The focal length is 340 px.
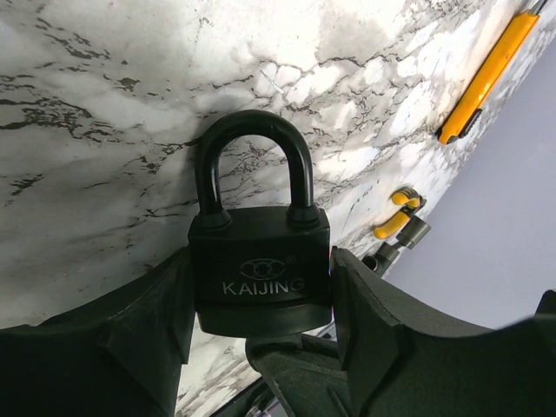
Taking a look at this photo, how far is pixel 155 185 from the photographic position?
11.5 cm

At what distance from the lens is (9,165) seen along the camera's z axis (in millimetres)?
79

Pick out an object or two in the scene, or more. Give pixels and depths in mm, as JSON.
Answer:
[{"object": "padlock", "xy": [258, 248], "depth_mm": 120}]

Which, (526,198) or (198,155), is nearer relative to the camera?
(198,155)

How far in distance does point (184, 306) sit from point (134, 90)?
0.069m

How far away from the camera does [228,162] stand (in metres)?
0.135

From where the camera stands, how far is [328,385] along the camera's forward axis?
0.157 meters

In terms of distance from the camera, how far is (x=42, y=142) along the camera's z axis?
8.1 cm

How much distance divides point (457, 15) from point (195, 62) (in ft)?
0.626

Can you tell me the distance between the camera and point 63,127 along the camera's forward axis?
8.3 cm

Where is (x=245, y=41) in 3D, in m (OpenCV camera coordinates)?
(-0.011, -0.054, 0.107)

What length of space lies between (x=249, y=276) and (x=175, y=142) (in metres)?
0.054

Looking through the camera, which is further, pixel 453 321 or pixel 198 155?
pixel 198 155

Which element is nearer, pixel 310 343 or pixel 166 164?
pixel 166 164

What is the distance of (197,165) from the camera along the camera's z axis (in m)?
0.116

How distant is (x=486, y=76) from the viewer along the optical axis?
305mm

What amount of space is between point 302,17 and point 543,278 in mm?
635

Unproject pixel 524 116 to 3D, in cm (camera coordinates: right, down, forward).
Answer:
(38.9, -15.3, 53.9)
